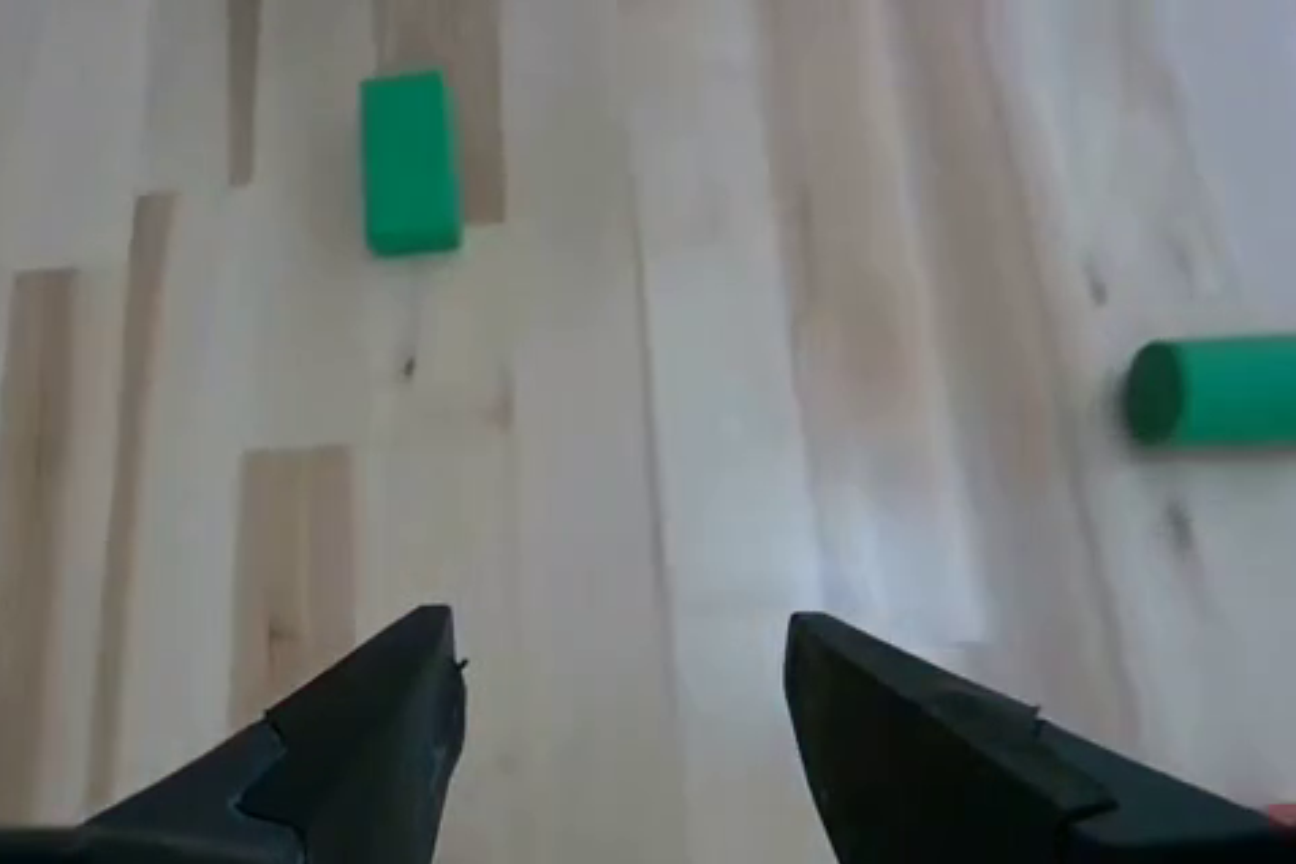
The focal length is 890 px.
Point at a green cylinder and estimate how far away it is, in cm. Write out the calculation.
Pixel: (1264, 387)
Edges: (1257, 336), (1262, 447)
Span in pixels = √((1262 − 1257)² + (447 − 336)²) = 111 px
True span ≈ 3.0 cm
Depth = focal length × true span ÷ span in pixels = 890 × 3.0 ÷ 111 = 24.1 cm
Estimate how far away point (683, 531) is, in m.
0.262
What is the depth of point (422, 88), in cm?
29.6
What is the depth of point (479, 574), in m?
0.265
